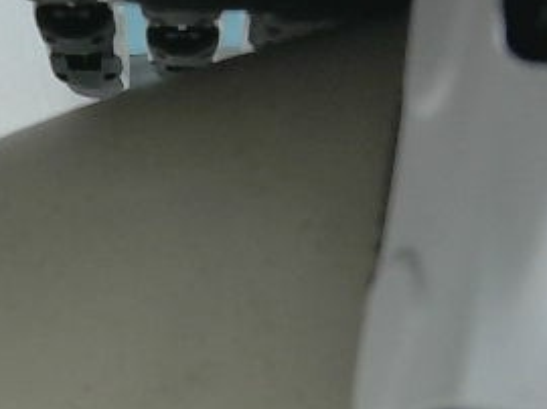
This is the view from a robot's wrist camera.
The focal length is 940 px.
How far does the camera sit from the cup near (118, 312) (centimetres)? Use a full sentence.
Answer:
The cup near (118, 312) appears at a camera distance of 11.9 centimetres.
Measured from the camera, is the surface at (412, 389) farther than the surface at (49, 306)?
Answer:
no
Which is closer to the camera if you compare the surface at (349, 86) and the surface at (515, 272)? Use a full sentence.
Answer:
Of the surface at (349, 86) and the surface at (515, 272), the one in front from the camera's view is the surface at (515, 272).
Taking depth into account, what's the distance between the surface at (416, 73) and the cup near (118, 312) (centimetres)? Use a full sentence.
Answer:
The distance of the surface at (416, 73) from the cup near (118, 312) is about 5.1 centimetres.
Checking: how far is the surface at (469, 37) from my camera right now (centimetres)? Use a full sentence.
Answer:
Seen from the camera, the surface at (469, 37) lies at a depth of 8.4 centimetres.
